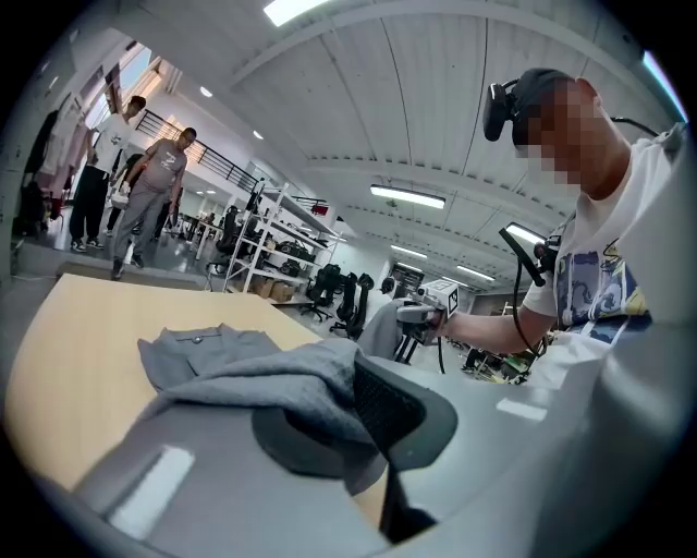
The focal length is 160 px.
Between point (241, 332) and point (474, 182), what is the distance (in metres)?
2.753

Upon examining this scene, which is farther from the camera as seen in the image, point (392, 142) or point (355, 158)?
point (355, 158)

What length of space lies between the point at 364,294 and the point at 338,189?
2.795 meters

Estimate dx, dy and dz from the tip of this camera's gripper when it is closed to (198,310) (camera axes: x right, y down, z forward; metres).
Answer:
(-0.596, 0.082, 0.411)

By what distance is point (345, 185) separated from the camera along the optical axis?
3.363m

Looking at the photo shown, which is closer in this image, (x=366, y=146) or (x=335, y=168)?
(x=366, y=146)

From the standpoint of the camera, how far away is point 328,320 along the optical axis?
3435 mm

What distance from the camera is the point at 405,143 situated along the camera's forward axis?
166.3cm

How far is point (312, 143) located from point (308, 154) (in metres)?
0.358

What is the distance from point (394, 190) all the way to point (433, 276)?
3612mm

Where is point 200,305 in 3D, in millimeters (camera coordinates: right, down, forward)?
(-613, 125, 558)

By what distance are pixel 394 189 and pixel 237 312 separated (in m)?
2.511

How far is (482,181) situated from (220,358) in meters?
2.879

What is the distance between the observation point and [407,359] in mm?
2592

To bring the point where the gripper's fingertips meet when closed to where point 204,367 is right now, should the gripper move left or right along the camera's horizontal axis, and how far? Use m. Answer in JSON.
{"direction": "left", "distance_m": 0.348}

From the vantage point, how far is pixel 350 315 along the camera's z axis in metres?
2.724

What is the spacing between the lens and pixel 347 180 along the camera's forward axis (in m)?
3.099

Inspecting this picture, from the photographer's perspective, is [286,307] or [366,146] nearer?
[366,146]

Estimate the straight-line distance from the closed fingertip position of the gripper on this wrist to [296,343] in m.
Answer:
0.613

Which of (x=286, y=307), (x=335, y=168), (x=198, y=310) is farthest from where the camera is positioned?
(x=286, y=307)

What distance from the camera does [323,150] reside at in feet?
7.896

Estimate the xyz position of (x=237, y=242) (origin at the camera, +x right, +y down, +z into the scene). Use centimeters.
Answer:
(-172.7, -53.9, 233.4)

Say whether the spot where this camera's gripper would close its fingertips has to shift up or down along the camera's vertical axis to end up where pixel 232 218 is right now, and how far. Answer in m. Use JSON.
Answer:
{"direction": "up", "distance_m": 1.082}

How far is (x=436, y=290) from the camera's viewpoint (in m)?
0.369

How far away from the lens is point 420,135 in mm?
1454

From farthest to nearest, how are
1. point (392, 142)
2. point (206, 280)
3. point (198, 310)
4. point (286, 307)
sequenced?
1. point (286, 307)
2. point (206, 280)
3. point (392, 142)
4. point (198, 310)

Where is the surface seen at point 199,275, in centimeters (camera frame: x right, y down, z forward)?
(-223.1, -1.5, 202.8)
